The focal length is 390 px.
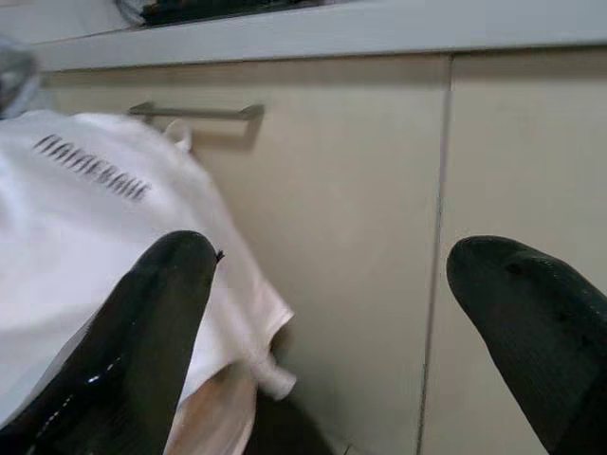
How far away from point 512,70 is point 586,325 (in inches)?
9.51

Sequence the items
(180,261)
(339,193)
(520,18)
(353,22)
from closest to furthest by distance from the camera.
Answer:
1. (180,261)
2. (520,18)
3. (353,22)
4. (339,193)

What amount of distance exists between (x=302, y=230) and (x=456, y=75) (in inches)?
9.42

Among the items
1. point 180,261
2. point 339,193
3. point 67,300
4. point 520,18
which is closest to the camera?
point 180,261

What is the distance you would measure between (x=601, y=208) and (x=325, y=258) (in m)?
0.27

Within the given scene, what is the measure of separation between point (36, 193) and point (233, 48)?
237 mm

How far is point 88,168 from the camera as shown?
0.25m

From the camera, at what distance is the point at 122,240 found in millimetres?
224

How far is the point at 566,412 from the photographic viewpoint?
0.216 feet

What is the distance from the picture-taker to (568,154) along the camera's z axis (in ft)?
0.84

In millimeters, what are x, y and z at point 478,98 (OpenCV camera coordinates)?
(125, -89, 274)

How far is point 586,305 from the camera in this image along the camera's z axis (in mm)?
64

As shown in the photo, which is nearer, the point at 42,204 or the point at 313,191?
the point at 42,204

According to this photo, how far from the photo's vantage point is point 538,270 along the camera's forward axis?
2.92 inches

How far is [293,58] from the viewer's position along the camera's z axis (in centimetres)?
34.7

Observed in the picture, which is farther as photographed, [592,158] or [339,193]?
[339,193]

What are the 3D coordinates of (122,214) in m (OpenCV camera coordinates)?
(-0.112, -0.005, 0.238)

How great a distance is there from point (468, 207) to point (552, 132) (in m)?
0.09

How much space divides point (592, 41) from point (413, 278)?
24.1 cm

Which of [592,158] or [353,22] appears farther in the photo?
[353,22]

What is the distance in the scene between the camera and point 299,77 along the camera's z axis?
35.4cm

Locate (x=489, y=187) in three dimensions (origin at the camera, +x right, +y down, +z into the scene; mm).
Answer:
(146, -28, 299)

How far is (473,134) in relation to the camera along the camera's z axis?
0.29 m
